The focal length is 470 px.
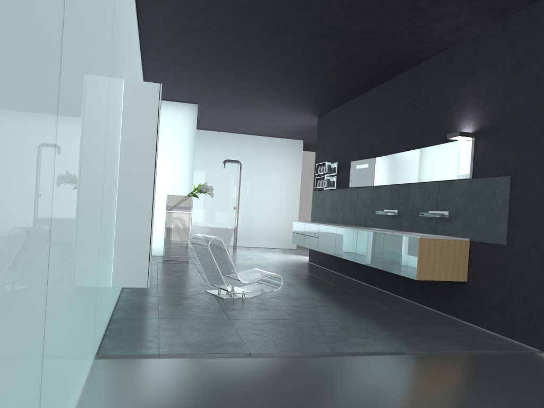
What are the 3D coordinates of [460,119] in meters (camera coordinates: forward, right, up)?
(6.46, 2.58, 1.30)

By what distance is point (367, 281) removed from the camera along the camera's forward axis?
29.2 feet

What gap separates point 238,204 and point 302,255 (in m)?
2.64

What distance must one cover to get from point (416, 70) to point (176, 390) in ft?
20.9

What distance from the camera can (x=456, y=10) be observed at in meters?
5.57

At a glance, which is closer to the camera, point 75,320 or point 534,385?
point 75,320

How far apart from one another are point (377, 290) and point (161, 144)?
6.29m

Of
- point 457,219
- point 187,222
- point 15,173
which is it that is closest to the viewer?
point 15,173

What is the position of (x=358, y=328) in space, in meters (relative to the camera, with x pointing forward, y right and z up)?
(5.38, 0.99, -1.31)

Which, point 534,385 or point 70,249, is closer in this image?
point 70,249

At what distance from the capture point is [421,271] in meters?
5.93

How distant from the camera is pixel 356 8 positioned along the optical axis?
225 inches

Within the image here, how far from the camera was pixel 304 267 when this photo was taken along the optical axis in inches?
435

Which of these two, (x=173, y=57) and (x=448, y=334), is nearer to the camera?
(x=448, y=334)

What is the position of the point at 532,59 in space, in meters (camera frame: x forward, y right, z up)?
(5.26, 2.91, 1.73)

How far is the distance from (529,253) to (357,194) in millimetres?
4642

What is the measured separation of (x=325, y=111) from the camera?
11493 mm

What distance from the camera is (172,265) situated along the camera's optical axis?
9919mm

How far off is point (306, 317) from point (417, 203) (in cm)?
283

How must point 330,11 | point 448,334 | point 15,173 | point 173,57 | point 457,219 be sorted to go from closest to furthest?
point 15,173
point 448,334
point 330,11
point 457,219
point 173,57

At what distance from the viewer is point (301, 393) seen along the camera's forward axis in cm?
339

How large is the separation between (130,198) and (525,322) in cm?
447

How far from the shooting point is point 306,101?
1058 centimetres
